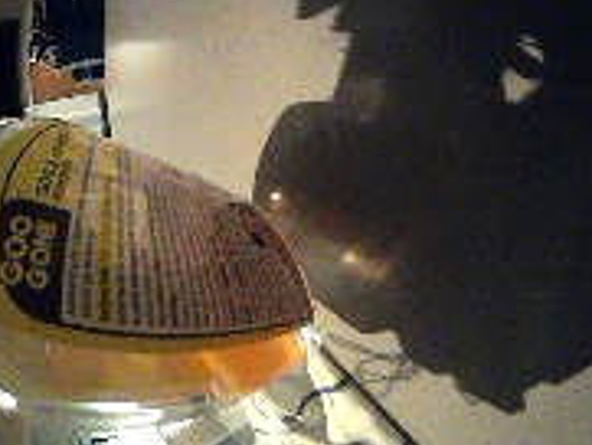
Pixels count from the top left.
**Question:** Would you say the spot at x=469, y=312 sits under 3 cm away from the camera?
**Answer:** No.

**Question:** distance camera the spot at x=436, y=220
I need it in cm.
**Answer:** About 7.0 cm.

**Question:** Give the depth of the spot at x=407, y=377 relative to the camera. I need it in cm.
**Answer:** About 9.5 cm.

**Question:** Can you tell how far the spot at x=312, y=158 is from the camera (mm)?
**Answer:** About 97 mm.

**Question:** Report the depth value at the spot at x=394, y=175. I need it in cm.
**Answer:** About 7.5 cm.

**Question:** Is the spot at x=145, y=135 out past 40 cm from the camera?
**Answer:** No.

